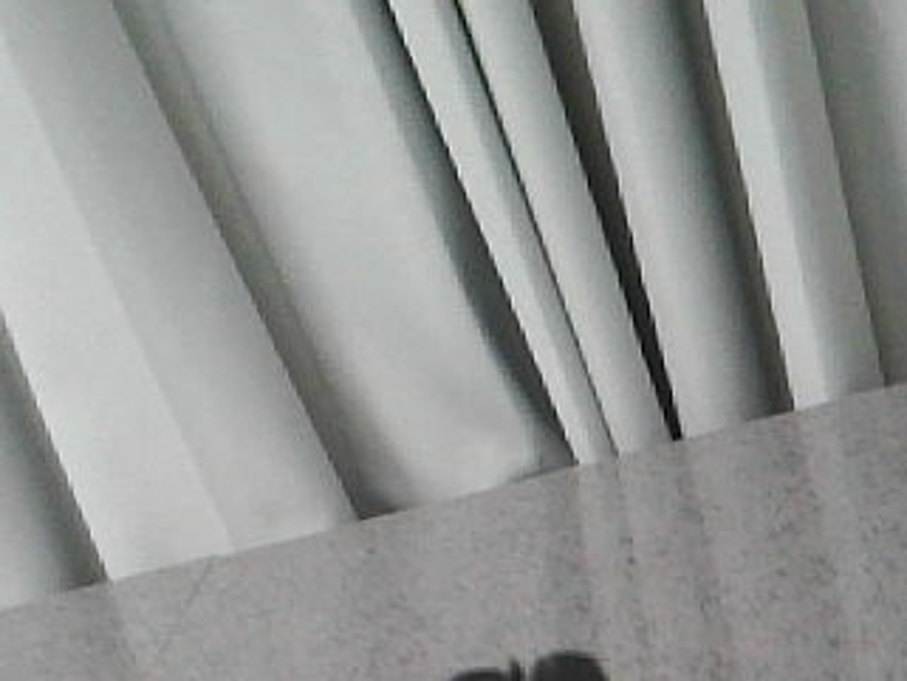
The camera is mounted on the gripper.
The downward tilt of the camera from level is 12 degrees.
